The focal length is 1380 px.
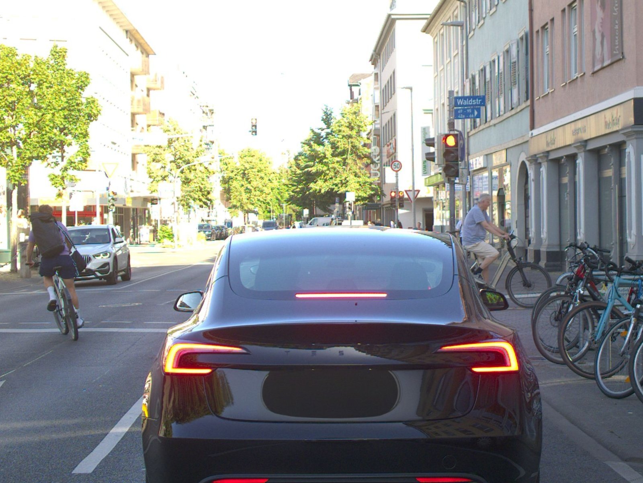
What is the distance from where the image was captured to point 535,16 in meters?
41.3

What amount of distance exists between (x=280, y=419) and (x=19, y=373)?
28.5 ft

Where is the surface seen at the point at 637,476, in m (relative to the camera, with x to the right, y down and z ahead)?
(1.85, 1.37, 8.06)

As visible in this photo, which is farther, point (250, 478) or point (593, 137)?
point (593, 137)

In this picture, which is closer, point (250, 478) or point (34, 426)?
point (250, 478)

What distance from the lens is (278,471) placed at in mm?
5727

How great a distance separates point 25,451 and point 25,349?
7.50 m

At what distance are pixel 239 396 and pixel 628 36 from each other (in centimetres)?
2444

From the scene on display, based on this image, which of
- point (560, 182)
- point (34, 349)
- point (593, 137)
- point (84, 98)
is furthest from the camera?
point (84, 98)

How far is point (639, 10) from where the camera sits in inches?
1103

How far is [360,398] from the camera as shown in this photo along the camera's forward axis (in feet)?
18.9

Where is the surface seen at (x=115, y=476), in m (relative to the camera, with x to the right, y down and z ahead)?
(-1.22, 1.38, 8.16)

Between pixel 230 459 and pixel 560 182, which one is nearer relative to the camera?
pixel 230 459

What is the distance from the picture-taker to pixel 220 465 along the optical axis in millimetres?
5719

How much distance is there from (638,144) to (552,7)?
1116cm

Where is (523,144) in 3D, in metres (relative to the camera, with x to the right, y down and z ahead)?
(6.42, -3.05, 43.80)

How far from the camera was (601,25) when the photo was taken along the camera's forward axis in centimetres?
3143

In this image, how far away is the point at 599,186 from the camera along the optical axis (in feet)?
106

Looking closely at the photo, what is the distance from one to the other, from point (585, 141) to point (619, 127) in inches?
133

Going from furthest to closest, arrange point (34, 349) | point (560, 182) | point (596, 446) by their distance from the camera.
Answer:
point (560, 182) → point (34, 349) → point (596, 446)

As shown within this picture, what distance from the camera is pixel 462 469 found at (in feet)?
18.5

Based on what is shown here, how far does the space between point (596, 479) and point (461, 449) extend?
2545 millimetres

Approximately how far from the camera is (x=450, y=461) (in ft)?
18.6
